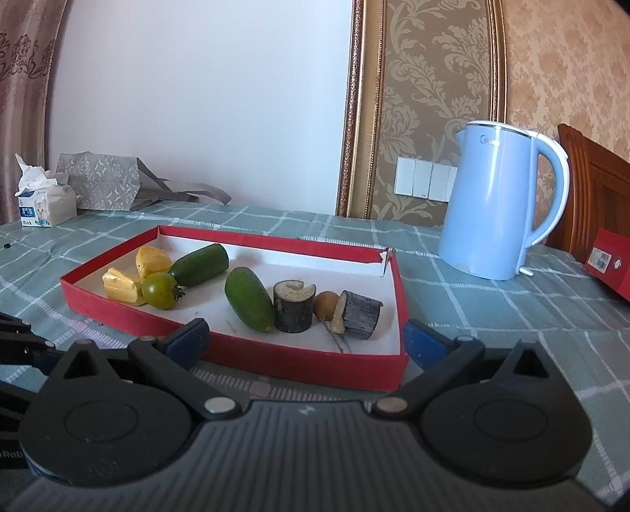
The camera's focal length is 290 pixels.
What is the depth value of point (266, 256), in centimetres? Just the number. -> 36.3
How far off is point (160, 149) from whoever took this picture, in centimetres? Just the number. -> 81.2
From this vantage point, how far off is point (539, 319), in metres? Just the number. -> 0.268
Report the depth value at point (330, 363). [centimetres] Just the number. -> 17.4
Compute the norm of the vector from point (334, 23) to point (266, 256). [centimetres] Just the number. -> 69.3
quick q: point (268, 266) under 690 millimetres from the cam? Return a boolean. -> true
